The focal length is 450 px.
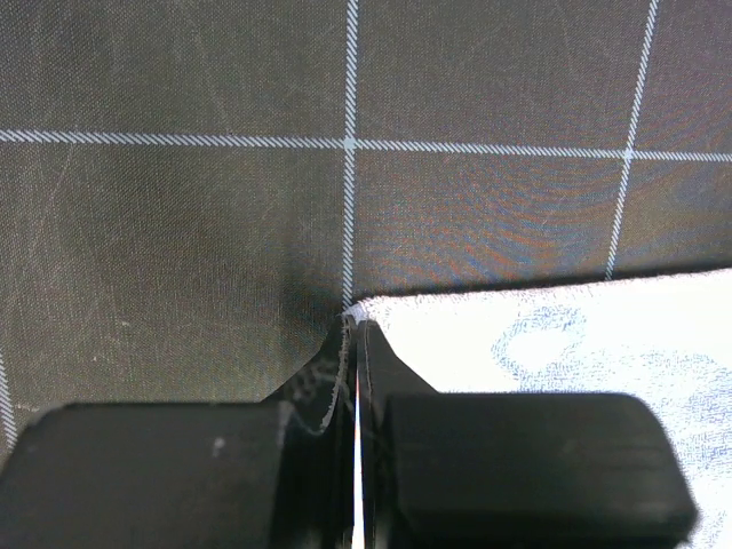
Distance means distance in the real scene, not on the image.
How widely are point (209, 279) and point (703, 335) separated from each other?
196 millimetres

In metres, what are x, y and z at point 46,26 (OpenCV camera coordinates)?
(-0.082, -0.064, 0.114)

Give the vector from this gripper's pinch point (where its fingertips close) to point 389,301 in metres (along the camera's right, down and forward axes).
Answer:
(0.011, -0.010, 0.004)

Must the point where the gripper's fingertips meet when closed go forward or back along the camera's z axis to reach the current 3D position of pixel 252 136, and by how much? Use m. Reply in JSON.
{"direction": "back", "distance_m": 0.018}

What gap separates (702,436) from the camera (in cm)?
19.9

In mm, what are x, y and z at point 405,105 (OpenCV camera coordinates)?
(12, -53, 140)

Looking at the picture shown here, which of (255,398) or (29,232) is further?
(255,398)

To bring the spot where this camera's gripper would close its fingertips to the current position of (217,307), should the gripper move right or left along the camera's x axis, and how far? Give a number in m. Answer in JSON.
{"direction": "left", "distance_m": 0.044}

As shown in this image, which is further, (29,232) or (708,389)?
(708,389)

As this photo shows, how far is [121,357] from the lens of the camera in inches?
5.44

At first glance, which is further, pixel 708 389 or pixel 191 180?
pixel 708 389

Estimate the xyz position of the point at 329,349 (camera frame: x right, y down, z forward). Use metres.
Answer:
(-0.009, 0.018, 0.115)

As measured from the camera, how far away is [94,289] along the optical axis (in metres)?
0.132

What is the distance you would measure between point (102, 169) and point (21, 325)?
0.052 meters

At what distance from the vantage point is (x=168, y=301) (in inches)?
5.41

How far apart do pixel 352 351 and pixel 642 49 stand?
14.5 centimetres

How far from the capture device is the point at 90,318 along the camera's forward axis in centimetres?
13.3

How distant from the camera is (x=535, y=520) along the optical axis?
0.096 feet

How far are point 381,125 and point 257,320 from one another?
73mm

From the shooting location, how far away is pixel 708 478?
0.678ft

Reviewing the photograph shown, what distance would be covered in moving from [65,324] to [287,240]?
0.230ft

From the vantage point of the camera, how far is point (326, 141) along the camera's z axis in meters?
0.137

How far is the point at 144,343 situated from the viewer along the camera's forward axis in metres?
0.139

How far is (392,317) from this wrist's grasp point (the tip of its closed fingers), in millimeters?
14

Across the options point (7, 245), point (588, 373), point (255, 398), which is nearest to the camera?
point (7, 245)

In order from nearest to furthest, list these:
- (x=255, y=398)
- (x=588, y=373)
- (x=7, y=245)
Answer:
(x=7, y=245), (x=255, y=398), (x=588, y=373)

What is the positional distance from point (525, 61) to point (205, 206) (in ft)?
0.368
